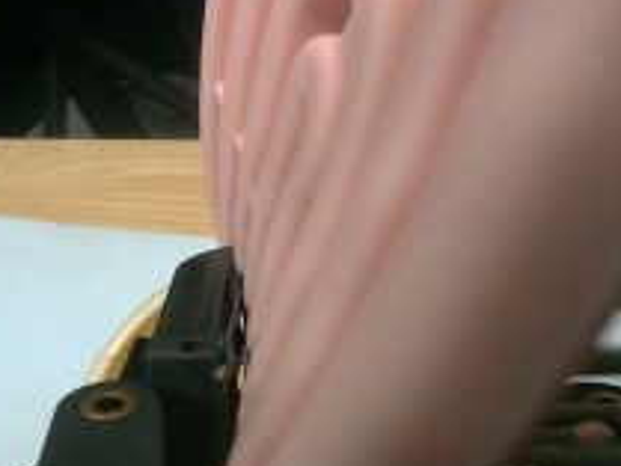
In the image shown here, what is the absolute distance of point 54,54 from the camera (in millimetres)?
1333

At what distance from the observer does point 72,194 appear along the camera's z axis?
1.362ft

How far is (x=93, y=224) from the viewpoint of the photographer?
386 mm

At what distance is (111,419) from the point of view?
70 millimetres

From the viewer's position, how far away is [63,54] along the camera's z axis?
132.9cm

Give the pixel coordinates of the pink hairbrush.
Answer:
(459,212)

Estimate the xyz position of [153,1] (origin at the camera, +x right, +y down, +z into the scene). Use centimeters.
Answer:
(-31.7, -46.2, 129.1)

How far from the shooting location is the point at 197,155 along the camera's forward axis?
0.408 meters

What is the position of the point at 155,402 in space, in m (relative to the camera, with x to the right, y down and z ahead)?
(-0.018, 0.020, 0.073)

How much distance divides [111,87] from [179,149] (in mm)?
1100

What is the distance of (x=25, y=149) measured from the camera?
47.5 centimetres

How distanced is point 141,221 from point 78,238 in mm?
40

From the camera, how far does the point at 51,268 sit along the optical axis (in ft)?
1.109
